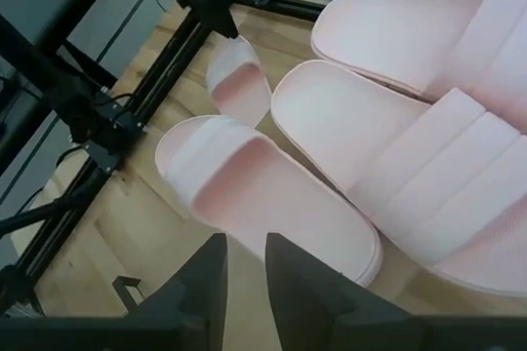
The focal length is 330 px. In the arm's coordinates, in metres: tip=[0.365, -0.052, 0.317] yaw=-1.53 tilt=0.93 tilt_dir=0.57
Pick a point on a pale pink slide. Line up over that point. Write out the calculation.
Pale pink slide: pixel (434, 167)
Going straight down, the gripper lands at: (361, 287)
Gap right in the image ≈ 0.059 m
Gap up in the image ≈ 0.063 m
Image right, in the arm's axes = (cos(yaw), sin(yaw)) = (cos(-1.53), sin(-1.53)) = (0.041, -0.999)
Image up, in the arm's axes = (-sin(yaw), cos(yaw)) = (0.999, 0.041)
Move = gap right · image right + gap up · image up = 0.059 · (0.041, -0.999) + 0.063 · (0.999, 0.041) = (0.065, -0.056) m
Target = tip + move = (0.365, -0.052) + (0.065, -0.056) = (0.430, -0.108) m
Length of the move = √(0.065² + (-0.056)²) = 0.086 m
Already lined up (within 0.02 m)? 0.086 ≥ 0.02, so no
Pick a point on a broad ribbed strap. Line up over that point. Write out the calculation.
Broad ribbed strap: pixel (223, 137)
Going straight down, the gripper lands at: (361, 287)
Gap right in the image ≈ -0.089 m
Gap up in the image ≈ 0.132 m
Image right, in the arm's axes = (cos(yaw), sin(yaw)) = (cos(-1.53), sin(-1.53)) = (0.041, -0.999)
Image up, in the arm's axes = (-sin(yaw), cos(yaw)) = (0.999, 0.041)
Move = gap right · image right + gap up · image up = -0.089 · (0.041, -0.999) + 0.132 · (0.999, 0.041) = (0.128, 0.094) m
Target = tip + move = (0.365, -0.052) + (0.128, 0.094) = (0.493, 0.042) m
Length of the move = √(0.128² + 0.094²) = 0.159 m
Already lined up (within 0.02 m)? 0.159 ≥ 0.02, so no
